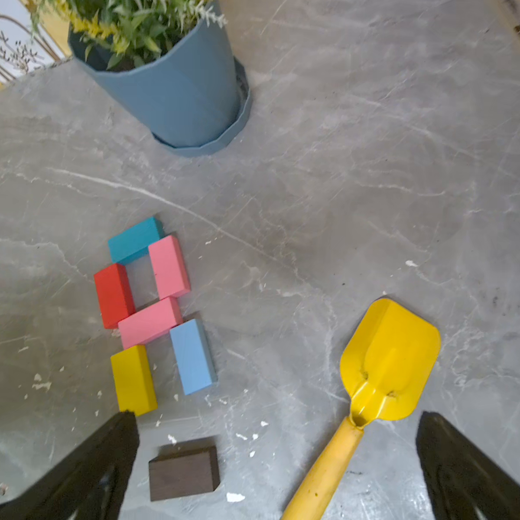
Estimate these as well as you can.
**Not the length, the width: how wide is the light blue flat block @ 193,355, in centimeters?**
3

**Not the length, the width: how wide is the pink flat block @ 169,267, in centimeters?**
3

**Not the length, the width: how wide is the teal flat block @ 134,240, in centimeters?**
3

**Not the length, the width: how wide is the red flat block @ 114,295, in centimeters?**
3

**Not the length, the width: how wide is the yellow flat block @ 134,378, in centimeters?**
4

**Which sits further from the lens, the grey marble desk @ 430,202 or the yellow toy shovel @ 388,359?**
grey marble desk

